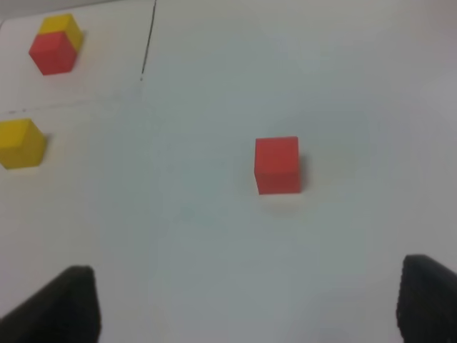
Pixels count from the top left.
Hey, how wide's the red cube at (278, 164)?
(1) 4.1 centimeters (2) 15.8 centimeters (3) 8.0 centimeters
1

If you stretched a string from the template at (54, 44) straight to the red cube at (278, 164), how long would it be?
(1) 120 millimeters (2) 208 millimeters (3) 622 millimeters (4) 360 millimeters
4

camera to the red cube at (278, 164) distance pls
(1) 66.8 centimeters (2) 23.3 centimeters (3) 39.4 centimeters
3

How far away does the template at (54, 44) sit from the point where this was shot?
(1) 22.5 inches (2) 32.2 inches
1

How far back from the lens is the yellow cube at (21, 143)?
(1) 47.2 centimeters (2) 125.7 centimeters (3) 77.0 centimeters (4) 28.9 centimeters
1

